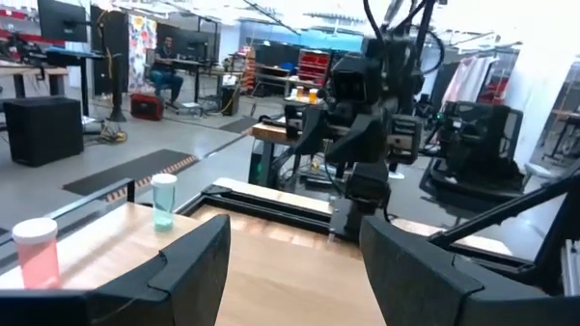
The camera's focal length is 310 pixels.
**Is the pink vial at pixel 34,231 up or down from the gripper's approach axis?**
Shift down.

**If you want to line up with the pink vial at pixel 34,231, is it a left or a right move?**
The pink vial at pixel 34,231? left.

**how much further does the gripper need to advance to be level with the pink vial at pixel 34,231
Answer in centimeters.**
10.1 centimeters along the approach axis.

